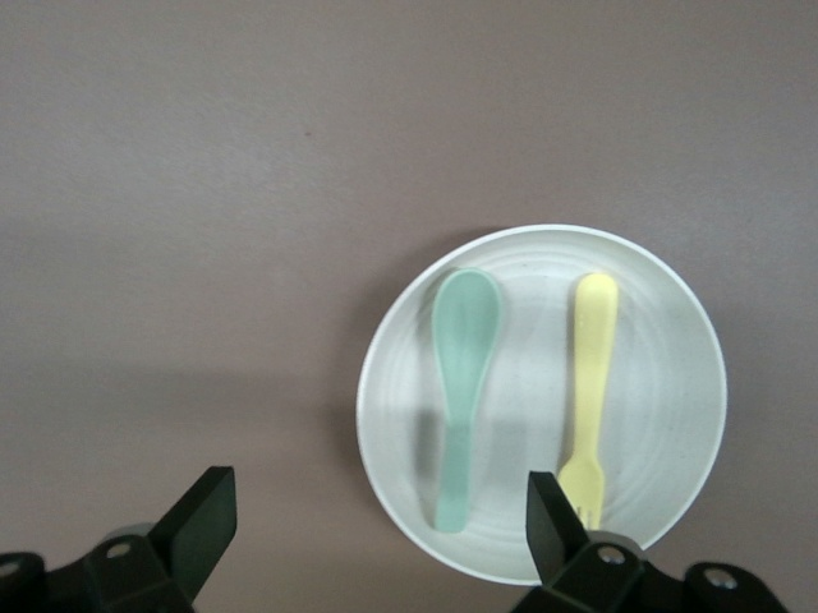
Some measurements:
Operator: Does hugging the right side of the frame give more or less clearance from the fork located at <580, 478> than hugging the left side?
Robot: less
Operator: Suppose the picture is drawn on a screen starting at its top row. Which shows up first, the fork located at <580, 478> or the teal spoon located at <467, 309>?
Robot: the teal spoon
Operator: Reading the camera's view from left to right, is the gripper reached after the fork located at <580, 478>?
Robot: no
